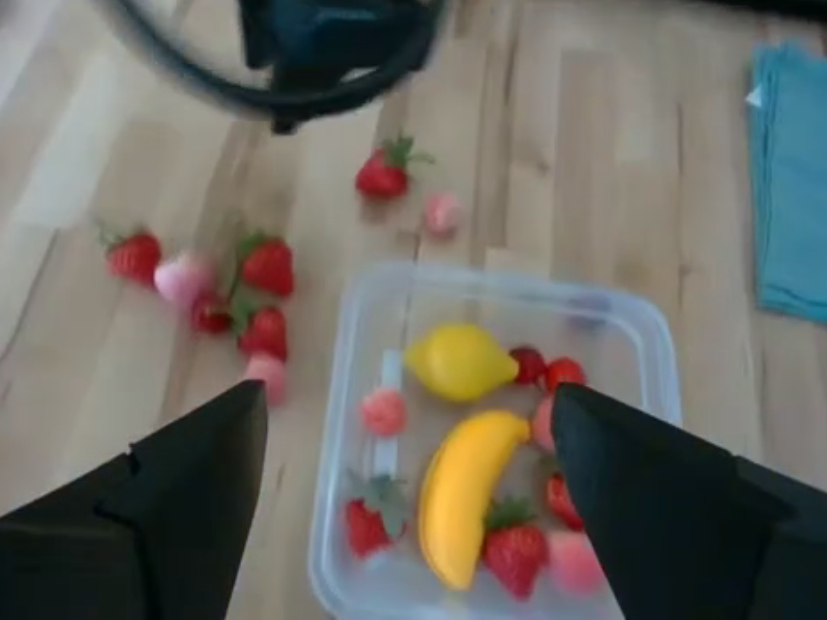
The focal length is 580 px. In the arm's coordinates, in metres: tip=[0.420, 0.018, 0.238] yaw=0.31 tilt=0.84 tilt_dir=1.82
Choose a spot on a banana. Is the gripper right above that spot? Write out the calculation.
Banana: at (483, 440)
Where the gripper would land: (351, 532)
Gap right in the picture ≈ 0.067 m
Gap up in the picture ≈ 0.043 m
Picture right, in the arm's axes = (cos(yaw), sin(yaw)) = (cos(0.31), sin(0.31)) = (0.952, 0.305)
Picture up, in the arm's axes = (-sin(yaw), cos(yaw)) = (-0.305, 0.952)
Move = gap right · picture right + gap up · picture up = 0.067 · (0.952, 0.305) + 0.043 · (-0.305, 0.952) = (0.051, 0.061) m
Goal = tip + move = (0.420, 0.018) + (0.051, 0.061) = (0.471, 0.079) m
Length of the move = √(0.051² + 0.061²) = 0.080 m
Lined up (within 0.02 m)? 0.080 ≥ 0.02, so no
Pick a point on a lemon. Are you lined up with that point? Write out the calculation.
Lemon: at (458, 362)
Where the gripper would land: (351, 532)
Gap right in the picture ≈ 0.055 m
Gap up in the picture ≈ 0.083 m
Picture right, in the arm's axes = (cos(yaw), sin(yaw)) = (cos(0.31), sin(0.31)) = (0.952, 0.305)
Picture up, in the arm's axes = (-sin(yaw), cos(yaw)) = (-0.305, 0.952)
Move = gap right · picture right + gap up · picture up = 0.055 · (0.952, 0.305) + 0.083 · (-0.305, 0.952) = (0.027, 0.096) m
Goal = tip + move = (0.420, 0.018) + (0.027, 0.096) = (0.447, 0.114) m
Length of the move = √(0.027² + 0.096²) = 0.100 m
Lined up (within 0.02 m)? 0.100 ≥ 0.02, so no
